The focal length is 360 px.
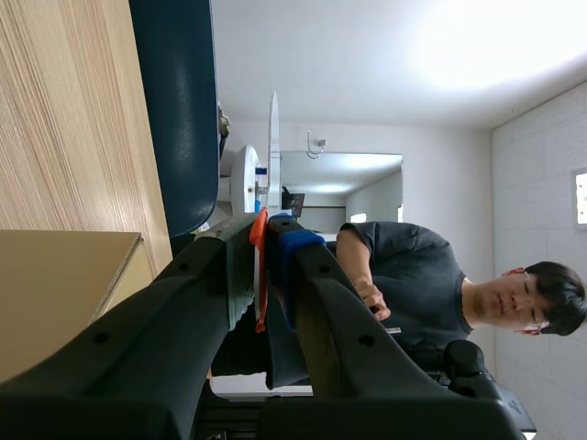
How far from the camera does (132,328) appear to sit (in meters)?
0.06

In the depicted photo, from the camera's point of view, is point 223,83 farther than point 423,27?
Yes

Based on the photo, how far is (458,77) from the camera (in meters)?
1.88

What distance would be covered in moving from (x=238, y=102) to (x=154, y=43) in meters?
1.93

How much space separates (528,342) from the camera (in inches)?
87.92

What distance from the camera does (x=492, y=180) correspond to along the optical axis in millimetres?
2596

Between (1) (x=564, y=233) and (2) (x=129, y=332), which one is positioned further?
(1) (x=564, y=233)

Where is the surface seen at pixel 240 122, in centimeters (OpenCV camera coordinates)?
(-42.4, -69.2, 260.5)

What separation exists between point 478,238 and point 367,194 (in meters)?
1.01

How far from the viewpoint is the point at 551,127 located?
204.7 centimetres

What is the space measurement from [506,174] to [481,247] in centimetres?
54.3

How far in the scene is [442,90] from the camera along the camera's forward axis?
79.88 inches

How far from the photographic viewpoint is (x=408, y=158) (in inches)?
102.66

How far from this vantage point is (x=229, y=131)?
2.58 m

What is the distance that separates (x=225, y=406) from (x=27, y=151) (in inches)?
29.11

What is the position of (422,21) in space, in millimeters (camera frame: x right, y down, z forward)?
(497, -792, 1433)

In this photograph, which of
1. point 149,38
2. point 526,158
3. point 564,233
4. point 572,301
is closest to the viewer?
point 149,38

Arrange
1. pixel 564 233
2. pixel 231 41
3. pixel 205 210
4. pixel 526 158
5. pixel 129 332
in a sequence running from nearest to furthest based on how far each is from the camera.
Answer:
1. pixel 129 332
2. pixel 205 210
3. pixel 231 41
4. pixel 564 233
5. pixel 526 158

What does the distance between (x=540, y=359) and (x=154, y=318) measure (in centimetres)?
268.4

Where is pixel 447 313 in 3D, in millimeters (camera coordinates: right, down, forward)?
(436, 281, 1052)

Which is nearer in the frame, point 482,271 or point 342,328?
point 342,328

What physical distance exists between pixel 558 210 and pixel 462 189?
677 millimetres

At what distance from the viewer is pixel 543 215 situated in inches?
83.01
